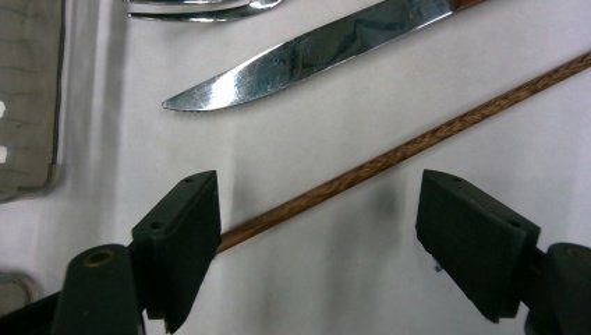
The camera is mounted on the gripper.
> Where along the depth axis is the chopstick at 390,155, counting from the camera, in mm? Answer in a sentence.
The camera sees the chopstick at 390,155 at a depth of 112 mm.
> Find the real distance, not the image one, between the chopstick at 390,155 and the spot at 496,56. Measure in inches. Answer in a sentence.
Taking depth into account, the chopstick at 390,155 and the spot at 496,56 are 2 in apart.
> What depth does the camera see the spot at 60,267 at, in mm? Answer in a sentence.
Looking through the camera, the spot at 60,267 is about 123 mm away.
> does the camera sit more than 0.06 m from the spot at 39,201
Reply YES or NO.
YES
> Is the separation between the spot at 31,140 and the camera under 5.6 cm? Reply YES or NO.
NO
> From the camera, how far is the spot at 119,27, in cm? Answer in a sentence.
From the viewpoint of this photo, the spot at 119,27 is 12 cm away.
